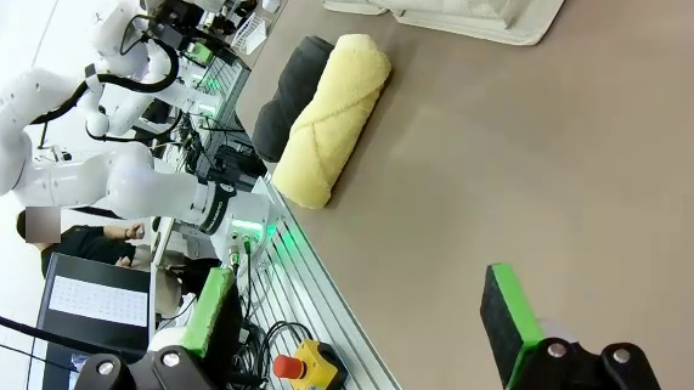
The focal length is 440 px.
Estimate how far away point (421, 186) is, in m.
0.436
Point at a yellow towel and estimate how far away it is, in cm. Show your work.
Position in the image: (326, 130)
Endpoints: (292, 200), (370, 39)
Size in the image = √((370 - 292)² + (200 - 39)²) = 179 px
Real size ≈ 21.7 cm
Depth = focal length · real size / size in the image = 440 · 21.7 / 179 = 53.3 cm
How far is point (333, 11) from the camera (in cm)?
80.0
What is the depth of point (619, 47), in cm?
29.9
